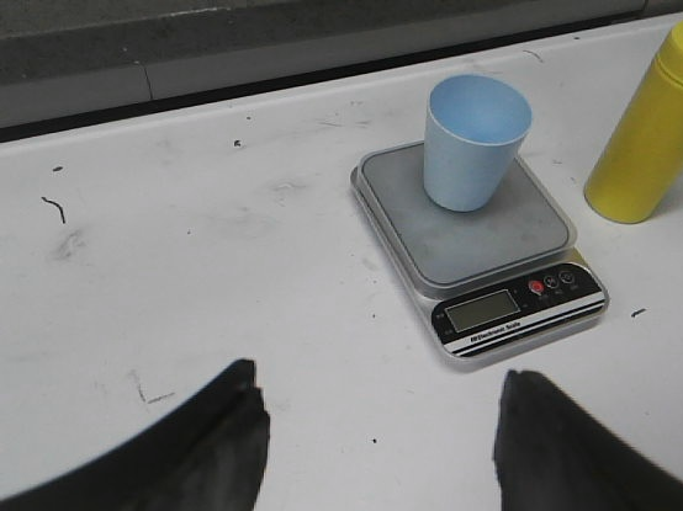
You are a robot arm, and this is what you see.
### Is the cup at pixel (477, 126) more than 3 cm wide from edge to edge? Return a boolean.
true

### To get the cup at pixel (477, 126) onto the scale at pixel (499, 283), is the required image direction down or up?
down

